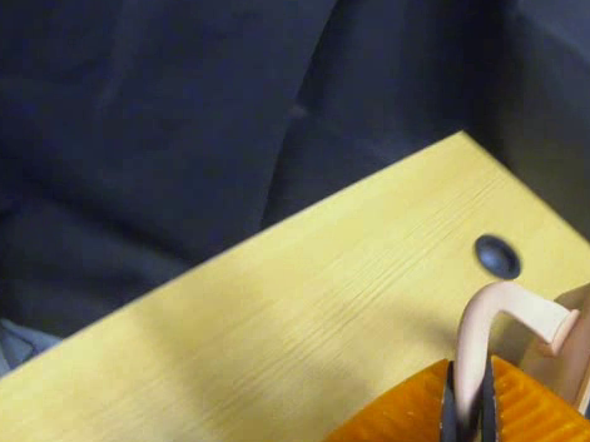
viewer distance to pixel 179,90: 498 millimetres.
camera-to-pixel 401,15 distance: 418 millimetres.
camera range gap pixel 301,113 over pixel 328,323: 343 millimetres.
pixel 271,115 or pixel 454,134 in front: Pixel 454,134.
